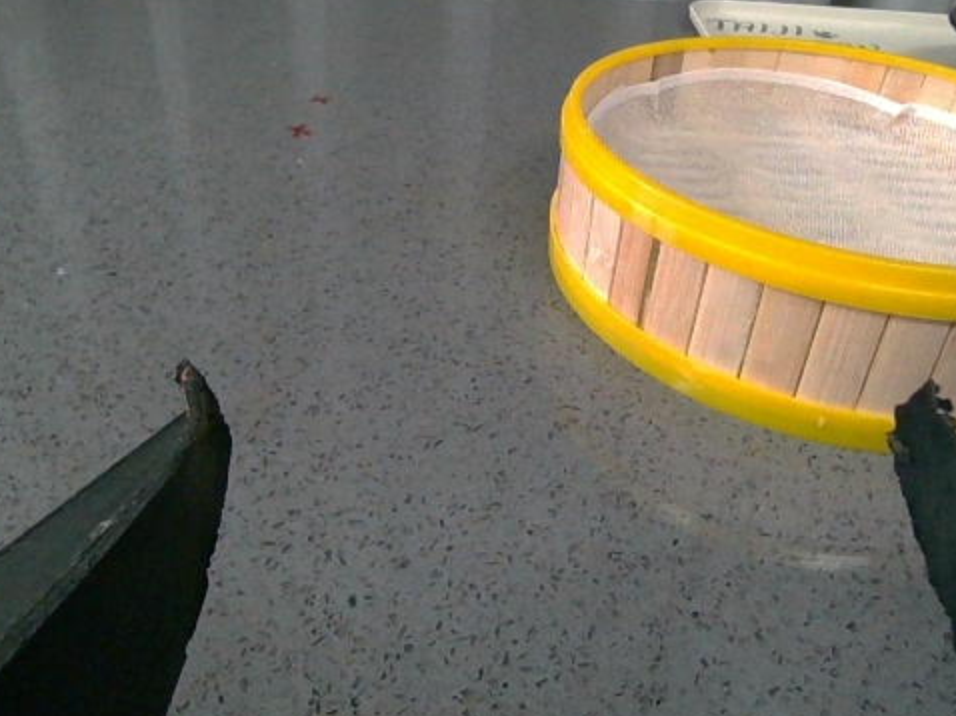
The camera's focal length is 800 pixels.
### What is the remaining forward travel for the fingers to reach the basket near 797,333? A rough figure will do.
12cm

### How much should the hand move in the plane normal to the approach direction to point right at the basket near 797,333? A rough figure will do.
right 8cm and down 7cm

